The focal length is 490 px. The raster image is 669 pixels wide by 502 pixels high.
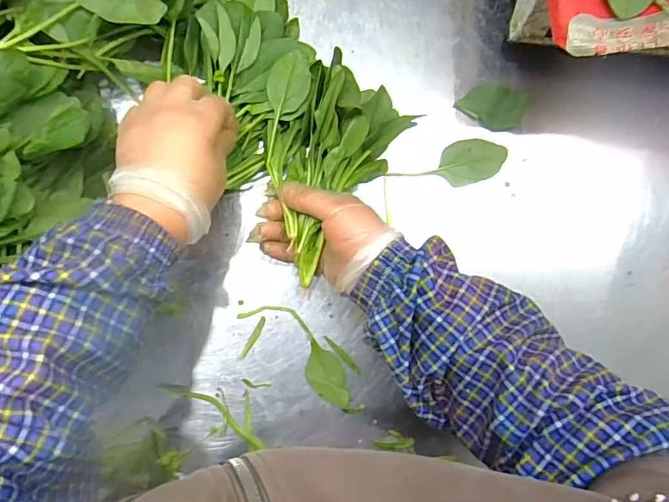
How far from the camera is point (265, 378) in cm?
45.5

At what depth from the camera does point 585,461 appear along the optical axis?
12.19 inches

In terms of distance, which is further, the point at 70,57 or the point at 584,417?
the point at 70,57

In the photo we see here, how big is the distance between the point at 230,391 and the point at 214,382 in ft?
0.05

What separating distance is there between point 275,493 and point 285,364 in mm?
228

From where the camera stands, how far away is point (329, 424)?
0.46 meters

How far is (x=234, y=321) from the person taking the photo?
45.4 cm

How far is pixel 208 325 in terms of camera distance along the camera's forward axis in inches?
17.79

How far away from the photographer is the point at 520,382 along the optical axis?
332 millimetres

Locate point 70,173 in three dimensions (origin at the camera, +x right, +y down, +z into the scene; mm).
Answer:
(-222, -65, 412)

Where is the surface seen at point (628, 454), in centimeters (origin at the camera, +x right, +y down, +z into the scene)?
(17.6, 12.2, 29.2)

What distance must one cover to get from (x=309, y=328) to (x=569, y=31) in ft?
1.04

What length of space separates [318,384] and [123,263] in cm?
22.9

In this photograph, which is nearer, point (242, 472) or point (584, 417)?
point (242, 472)

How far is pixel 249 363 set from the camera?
1.490ft

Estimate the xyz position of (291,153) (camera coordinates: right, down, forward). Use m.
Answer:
(-0.038, -0.086, 0.433)

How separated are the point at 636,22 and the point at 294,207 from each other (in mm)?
286

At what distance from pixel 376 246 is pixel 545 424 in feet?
0.55

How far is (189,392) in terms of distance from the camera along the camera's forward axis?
1.459ft

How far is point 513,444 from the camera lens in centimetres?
32.8

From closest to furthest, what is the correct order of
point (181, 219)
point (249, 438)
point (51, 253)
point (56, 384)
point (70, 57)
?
point (56, 384) < point (51, 253) < point (181, 219) < point (70, 57) < point (249, 438)

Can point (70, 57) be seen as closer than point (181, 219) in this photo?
No

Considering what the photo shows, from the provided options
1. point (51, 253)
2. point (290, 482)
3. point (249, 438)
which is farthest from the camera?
point (249, 438)
